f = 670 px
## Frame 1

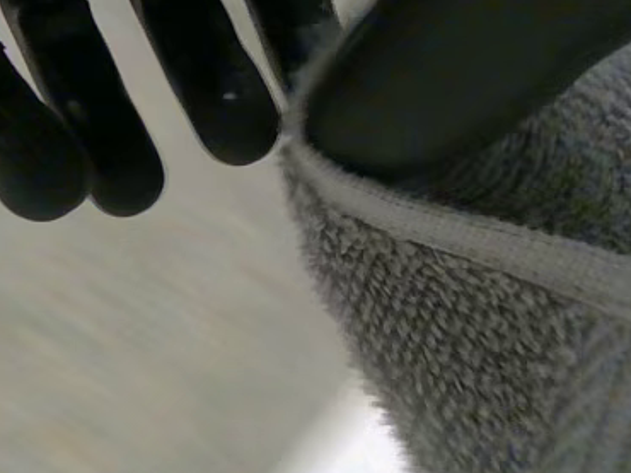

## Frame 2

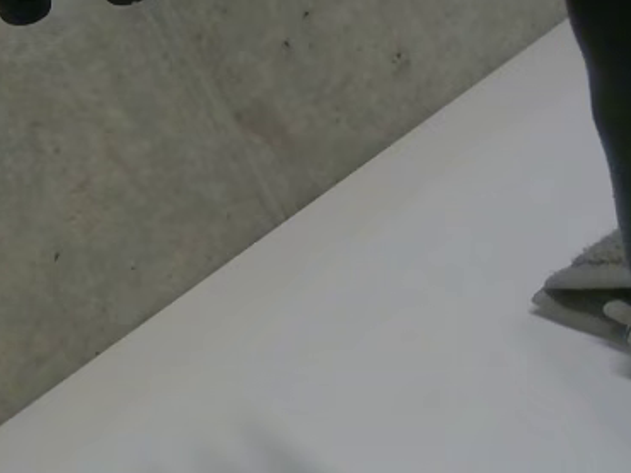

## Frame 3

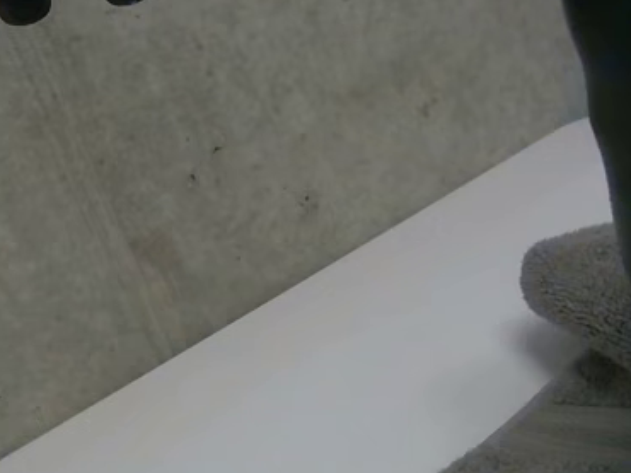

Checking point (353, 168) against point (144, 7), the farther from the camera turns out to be point (353, 168).
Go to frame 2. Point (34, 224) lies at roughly 0.583 metres from the camera.
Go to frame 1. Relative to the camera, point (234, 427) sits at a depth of 0.543 metres.
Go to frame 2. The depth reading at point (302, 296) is 0.496 metres.
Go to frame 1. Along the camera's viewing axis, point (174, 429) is 0.524 metres out.
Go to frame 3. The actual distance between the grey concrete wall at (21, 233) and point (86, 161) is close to 0.090 metres.
